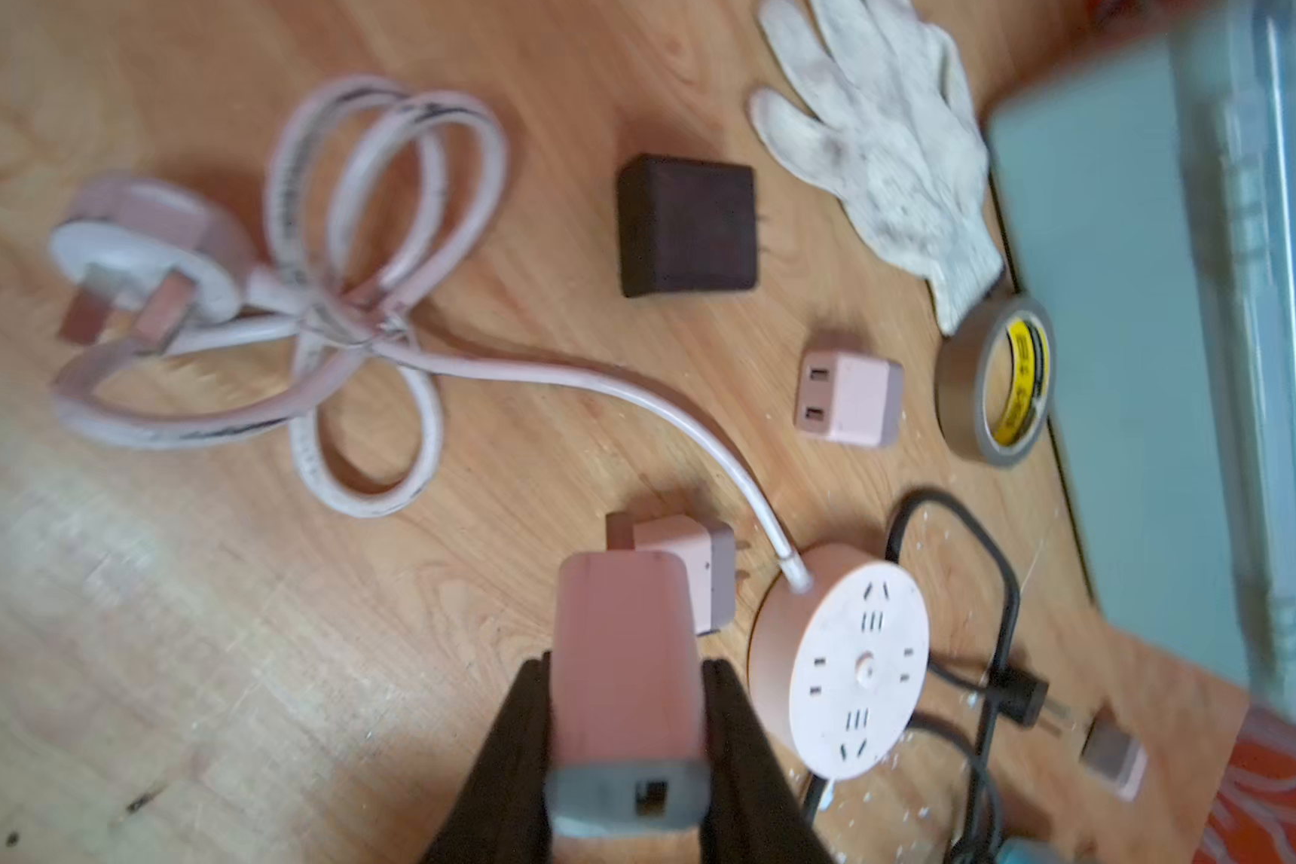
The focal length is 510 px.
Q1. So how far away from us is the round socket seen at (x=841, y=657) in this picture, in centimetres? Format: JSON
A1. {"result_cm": 23.9}

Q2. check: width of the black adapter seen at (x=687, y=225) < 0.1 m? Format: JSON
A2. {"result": true}

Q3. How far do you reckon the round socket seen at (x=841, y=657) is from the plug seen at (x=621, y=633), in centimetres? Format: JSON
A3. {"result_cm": 20.2}

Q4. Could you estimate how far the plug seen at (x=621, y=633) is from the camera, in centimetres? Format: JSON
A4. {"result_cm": 8.3}

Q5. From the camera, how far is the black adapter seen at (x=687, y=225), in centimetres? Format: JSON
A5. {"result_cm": 18.7}

